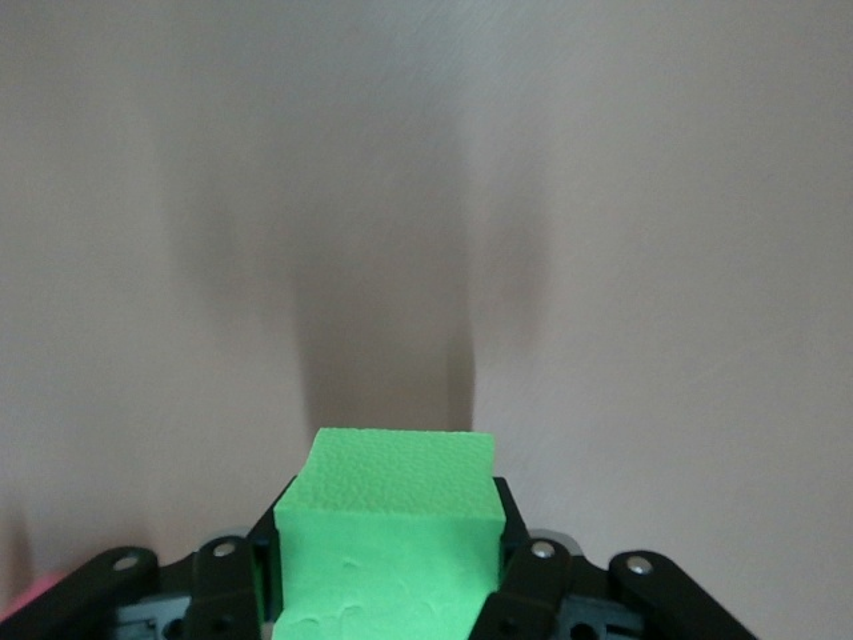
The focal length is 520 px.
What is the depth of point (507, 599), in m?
0.091
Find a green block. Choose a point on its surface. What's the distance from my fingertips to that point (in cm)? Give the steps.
Where the fingertips would meet: at (398, 521), depth ~ 16.4 cm
Green block: at (389, 520), depth ~ 12.7 cm
Ahead = object depth - fingertip depth = 12.7 - 16.4 = -3.7 cm
Right of the fingertips ~ 0.0 cm
Down from the fingertips ~ -1.4 cm
Straight-line distance = sqrt(ahead**2 + right**2 + down**2) = sqrt((-3.7)**2 + 0.0**2 + (-1.4)**2) = 4.0 cm
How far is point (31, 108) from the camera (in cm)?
19.4
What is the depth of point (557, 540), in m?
0.117
